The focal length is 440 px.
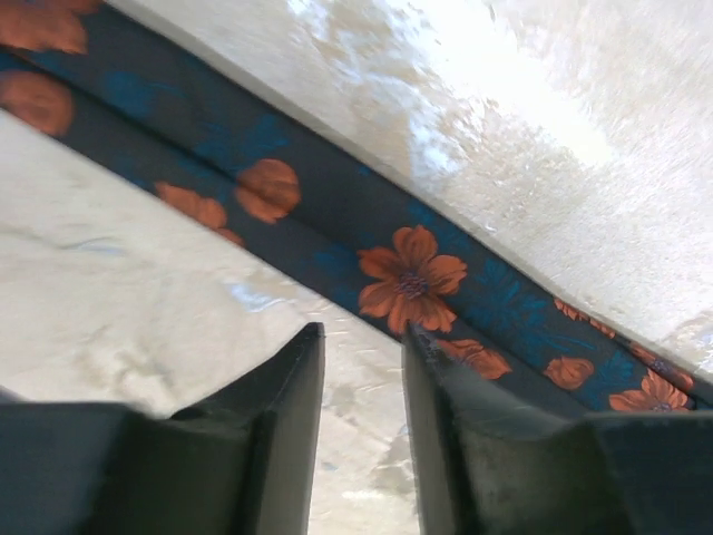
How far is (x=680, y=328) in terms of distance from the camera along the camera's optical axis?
0.196 meters

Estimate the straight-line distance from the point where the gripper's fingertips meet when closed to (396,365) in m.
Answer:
0.073

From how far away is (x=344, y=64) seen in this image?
15.5 cm

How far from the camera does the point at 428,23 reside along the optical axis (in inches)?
5.81

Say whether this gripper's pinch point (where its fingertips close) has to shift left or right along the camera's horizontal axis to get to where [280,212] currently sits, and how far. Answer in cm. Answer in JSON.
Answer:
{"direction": "left", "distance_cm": 3.3}

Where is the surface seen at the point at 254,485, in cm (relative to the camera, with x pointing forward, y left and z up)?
(6.0, 1.5, -2.9)

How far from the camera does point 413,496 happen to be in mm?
260

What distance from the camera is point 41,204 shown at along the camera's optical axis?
18.7 cm

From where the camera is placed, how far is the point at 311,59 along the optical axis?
15.5 centimetres

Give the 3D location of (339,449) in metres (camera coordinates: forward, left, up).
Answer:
(0.245, 0.015, -0.098)

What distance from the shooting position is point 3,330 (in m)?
0.221

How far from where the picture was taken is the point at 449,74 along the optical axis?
0.154 m

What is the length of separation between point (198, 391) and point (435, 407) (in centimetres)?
18.5

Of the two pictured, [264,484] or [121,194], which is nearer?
[264,484]

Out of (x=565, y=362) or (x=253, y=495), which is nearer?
(x=253, y=495)

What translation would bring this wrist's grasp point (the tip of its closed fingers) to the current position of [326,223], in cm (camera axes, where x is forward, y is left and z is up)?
(2.6, 1.4, 3.8)

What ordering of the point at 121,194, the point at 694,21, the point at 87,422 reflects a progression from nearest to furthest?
the point at 87,422, the point at 694,21, the point at 121,194

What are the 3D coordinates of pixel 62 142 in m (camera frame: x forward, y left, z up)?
(0.170, 0.119, 0.052)

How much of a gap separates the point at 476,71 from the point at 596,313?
11.7 centimetres

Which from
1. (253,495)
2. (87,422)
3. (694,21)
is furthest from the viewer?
(694,21)

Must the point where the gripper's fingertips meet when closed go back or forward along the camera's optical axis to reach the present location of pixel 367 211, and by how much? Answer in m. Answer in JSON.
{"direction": "forward", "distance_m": 0.019}

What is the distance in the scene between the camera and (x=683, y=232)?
175 millimetres

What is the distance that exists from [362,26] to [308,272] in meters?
0.096

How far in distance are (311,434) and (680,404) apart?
18.1 cm

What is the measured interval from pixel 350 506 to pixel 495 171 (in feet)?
0.707

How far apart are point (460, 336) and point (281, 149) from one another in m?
0.109

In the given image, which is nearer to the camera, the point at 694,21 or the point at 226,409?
the point at 226,409
